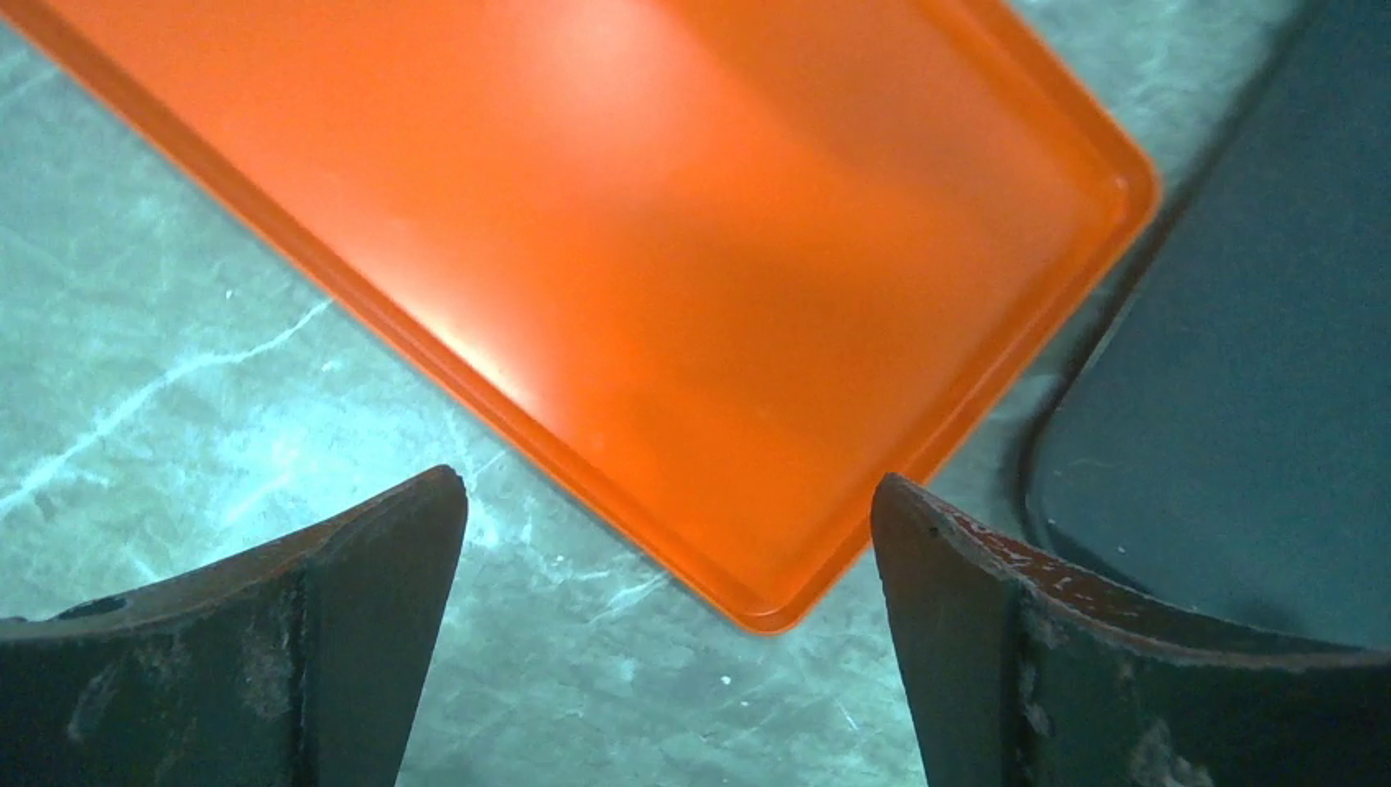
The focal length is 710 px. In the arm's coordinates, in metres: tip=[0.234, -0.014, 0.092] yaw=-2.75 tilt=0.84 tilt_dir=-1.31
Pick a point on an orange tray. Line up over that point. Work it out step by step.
Orange tray: at (722, 228)
Spot straight below the gripper: (637, 435)
Gap right in the image ~ 0.027 m
Gap up in the image ~ 0.067 m
Image right, in the arm's axes = (cos(yaw), sin(yaw)) = (cos(-2.75), sin(-2.75)) = (-0.924, -0.382)
Image up, in the arm's axes = (-sin(yaw), cos(yaw)) = (0.382, -0.924)
Move = gap right * image right + gap up * image up = 0.027 * (-0.924, -0.382) + 0.067 * (0.382, -0.924) = (0.001, -0.072) m
Goal = tip + move = (0.234, -0.014) + (0.001, -0.072) = (0.235, -0.086) m
Length of the move = sqrt(0.001**2 + (-0.072)**2) = 0.072 m
Lined up before moving (within 0.02 m)? 0.072 >= 0.02, so no
